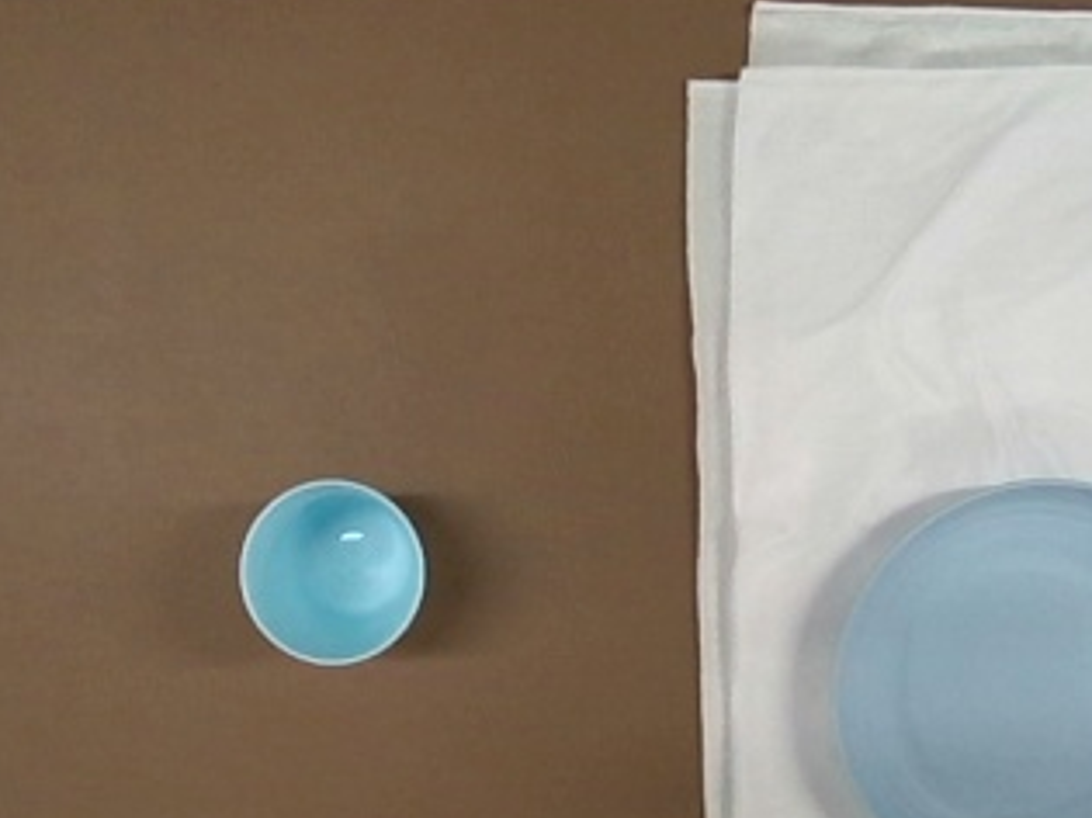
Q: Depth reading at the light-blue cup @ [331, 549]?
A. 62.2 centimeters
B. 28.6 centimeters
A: A.
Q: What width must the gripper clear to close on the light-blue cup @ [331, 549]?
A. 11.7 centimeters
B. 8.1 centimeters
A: B.
